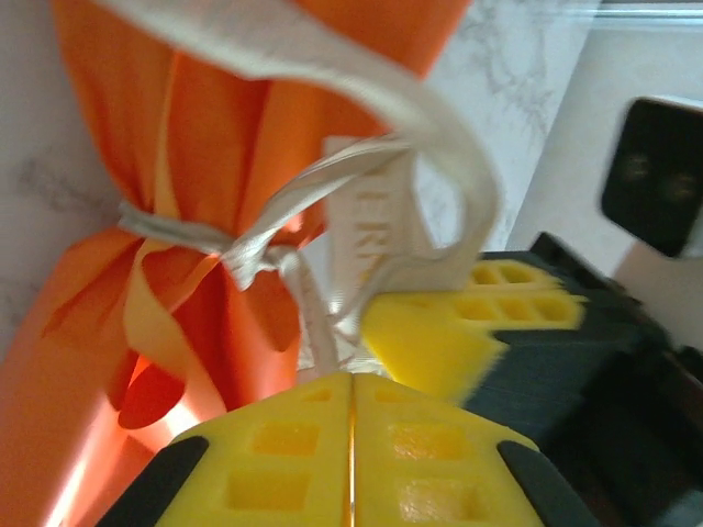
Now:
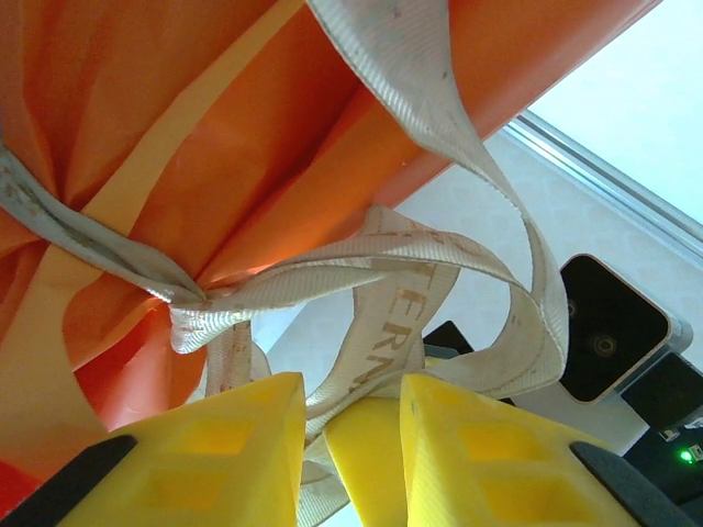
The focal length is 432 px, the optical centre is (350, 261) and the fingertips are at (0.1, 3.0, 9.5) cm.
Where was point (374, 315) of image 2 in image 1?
[343, 220]
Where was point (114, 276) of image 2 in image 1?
[183, 246]
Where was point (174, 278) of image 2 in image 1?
[215, 238]
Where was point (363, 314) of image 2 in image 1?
[334, 222]
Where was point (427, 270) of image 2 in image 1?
[378, 171]
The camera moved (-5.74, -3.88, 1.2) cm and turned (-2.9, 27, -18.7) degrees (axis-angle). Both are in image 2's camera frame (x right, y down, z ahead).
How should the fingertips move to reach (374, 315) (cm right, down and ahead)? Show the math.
In image 1: (343, 220)
Lens distortion: small
Without the rotation = (343, 220) rotated by (2.9, -27, 18.7) degrees = (145, 155)
Disparity in x = 145 - 374 = -229 px
Pixels from centre = 145 - 350 = -205 px
Depth = (focal length * move right - pixels from centre * move ahead) / disparity = (432 * (-5.74) - (-205) * 1.2) / (-229) = (-2479.68 - (-246)) / (-229) = -2233.68 / (-229) = 9.8 cm
Right of the camera = (x - centre x) * depth / focal length = (374 - 350) * 9.8 / 432 = 0.5 cm
Down from the camera = (y - centre y) * depth / focal length = (315 - 261) * 9.8 / 432 = 1.2 cm
From the fingertips = (right, down, depth) - fingertips = (0.5, 1.2, 9.8) - (0.1, 3.0, 9.5) = (0.4, -1.8, 0.3) cm
Is that point where the fingertips would close? maybe
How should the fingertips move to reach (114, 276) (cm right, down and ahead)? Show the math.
In image 1: (183, 246)
Lens distortion: small
Without the rotation = (183, 246) rotated by (2.9, -27, 18.7) degrees = (-103, 98)
Disparity in x = -103 - 114 = -217 px
Pixels from centre = -103 - 350 = -453 px
Depth = (focal length * move right - pixels from centre * move ahead) / disparity = (432 * (-5.74) - (-453) * 1.2) / (-217) = (-2479.68 - (-543.6)) / (-217) = -1936.08 / (-217) = 8.9 cm
Right of the camera = (x - centre x) * depth / focal length = (114 - 350) * 8.9 / 432 = -4.9 cm
Down from the camera = (y - centre y) * depth / focal length = (276 - 261) * 8.9 / 432 = 0.3 cm
From the fingertips = (right, down, depth) - fingertips = (-4.9, 0.3, 8.9) - (0.1, 3.0, 9.5) = (-5.0, -2.7, -0.6) cm
Is that point where the fingertips would close? no
